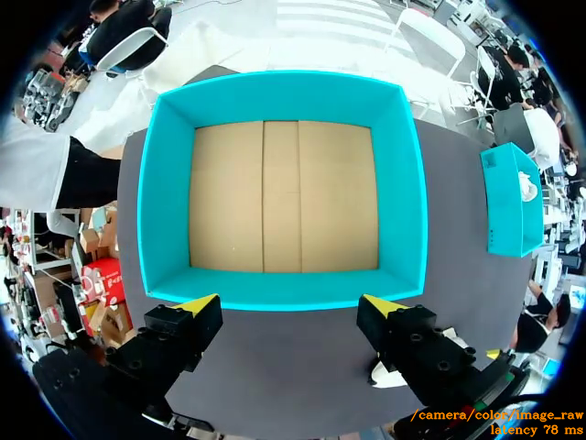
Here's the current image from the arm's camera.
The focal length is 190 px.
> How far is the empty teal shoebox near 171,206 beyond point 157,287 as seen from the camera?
about 5.9 cm
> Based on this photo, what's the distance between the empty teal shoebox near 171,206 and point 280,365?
about 38.2 cm
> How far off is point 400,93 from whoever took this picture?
about 19.9 cm
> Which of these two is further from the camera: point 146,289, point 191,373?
point 191,373
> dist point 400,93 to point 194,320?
about 33.5 cm
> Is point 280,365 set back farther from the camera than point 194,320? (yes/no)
yes
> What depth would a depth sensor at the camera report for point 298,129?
about 33.1 cm
